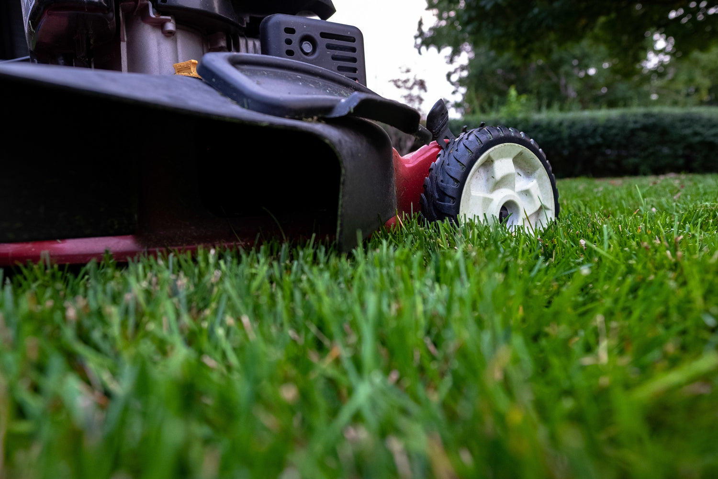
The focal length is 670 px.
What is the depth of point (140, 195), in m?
0.83
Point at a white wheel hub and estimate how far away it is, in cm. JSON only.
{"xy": [508, 189], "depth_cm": 104.2}
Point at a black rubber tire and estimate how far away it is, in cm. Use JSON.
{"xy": [462, 164], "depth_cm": 95.0}
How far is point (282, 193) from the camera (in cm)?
97.2
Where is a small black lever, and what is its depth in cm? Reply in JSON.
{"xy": [439, 123], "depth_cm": 104.4}
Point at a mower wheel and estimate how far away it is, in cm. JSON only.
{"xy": [491, 181], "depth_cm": 101.7}
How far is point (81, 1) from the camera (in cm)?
87.8
